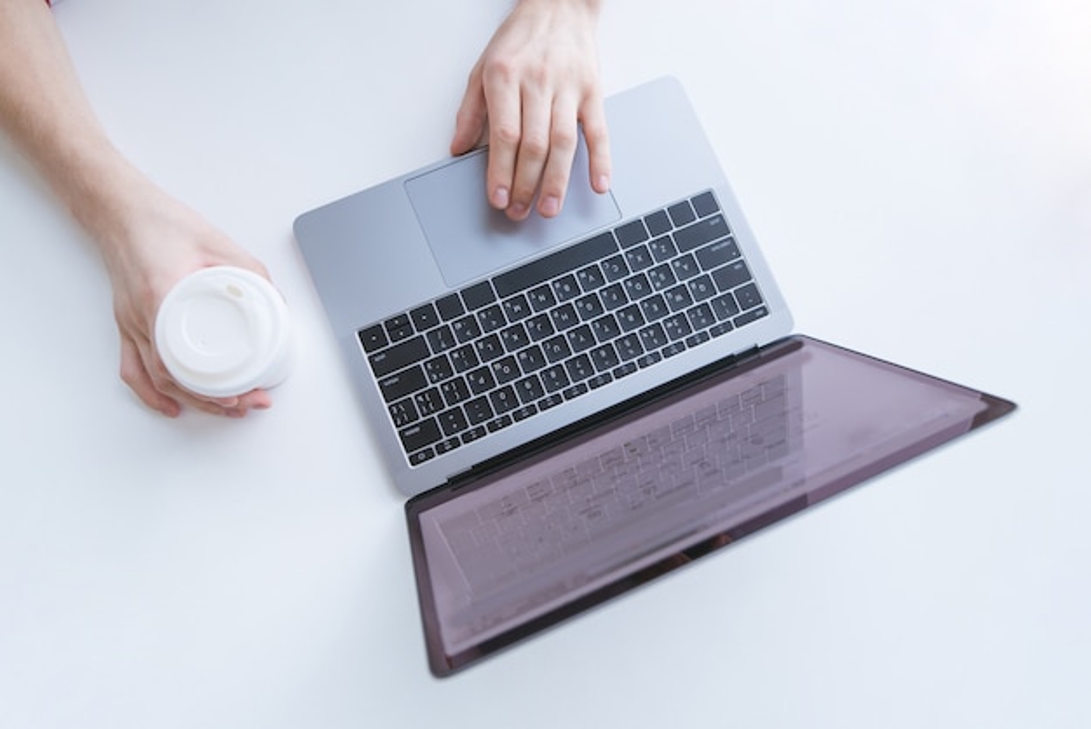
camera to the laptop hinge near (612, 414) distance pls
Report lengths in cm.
About 83.7 centimetres from the camera.
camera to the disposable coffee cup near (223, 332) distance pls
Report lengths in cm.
About 78.1 centimetres from the camera.
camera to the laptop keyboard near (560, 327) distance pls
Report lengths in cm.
About 83.9 centimetres from the camera.
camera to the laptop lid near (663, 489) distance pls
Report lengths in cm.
About 75.1 centimetres from the camera.
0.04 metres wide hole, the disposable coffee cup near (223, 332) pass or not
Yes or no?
No
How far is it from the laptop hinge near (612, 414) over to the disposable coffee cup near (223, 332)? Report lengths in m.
Approximately 0.247 metres.
